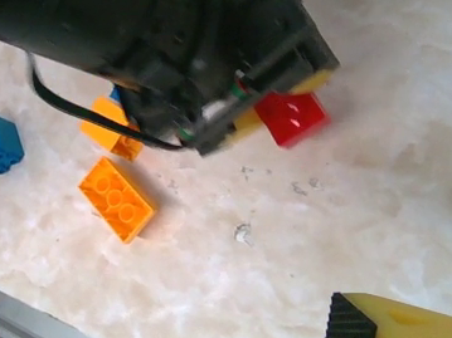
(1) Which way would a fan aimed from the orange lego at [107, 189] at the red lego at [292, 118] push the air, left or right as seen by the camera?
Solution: right
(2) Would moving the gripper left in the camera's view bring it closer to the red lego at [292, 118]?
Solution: no
